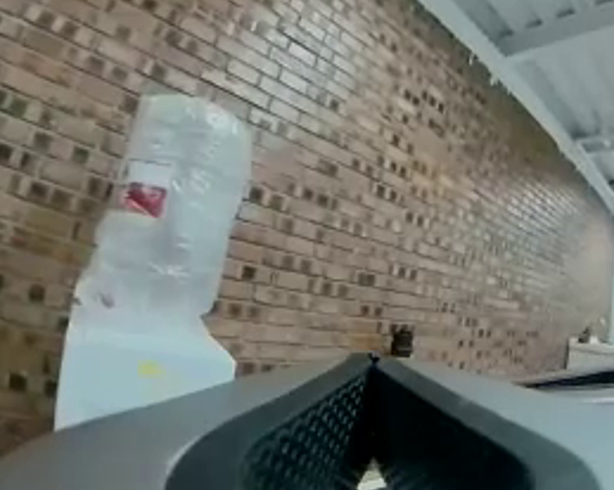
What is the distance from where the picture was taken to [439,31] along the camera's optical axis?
1.539 metres

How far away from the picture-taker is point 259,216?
1.114m

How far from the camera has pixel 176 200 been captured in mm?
626

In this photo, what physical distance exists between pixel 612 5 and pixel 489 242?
163.2 centimetres

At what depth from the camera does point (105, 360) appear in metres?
0.540

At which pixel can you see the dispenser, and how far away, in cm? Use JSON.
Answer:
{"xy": [148, 325], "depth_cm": 63.2}

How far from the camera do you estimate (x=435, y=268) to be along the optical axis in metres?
1.568

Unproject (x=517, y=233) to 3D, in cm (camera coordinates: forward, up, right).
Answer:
(200.4, 4.8, 132.0)

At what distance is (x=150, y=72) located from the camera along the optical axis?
0.903 meters

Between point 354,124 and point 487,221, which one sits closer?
point 354,124

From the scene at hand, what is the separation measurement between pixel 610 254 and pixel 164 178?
4.906 m

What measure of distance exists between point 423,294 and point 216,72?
1.208 meters

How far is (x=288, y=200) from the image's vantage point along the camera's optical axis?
1162 millimetres

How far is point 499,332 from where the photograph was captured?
1.916 metres

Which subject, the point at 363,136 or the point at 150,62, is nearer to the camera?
the point at 150,62

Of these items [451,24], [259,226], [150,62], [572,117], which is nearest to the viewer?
[150,62]

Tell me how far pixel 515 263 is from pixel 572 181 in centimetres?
141.9

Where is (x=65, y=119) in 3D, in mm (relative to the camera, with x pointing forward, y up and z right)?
(808, 295, -622)
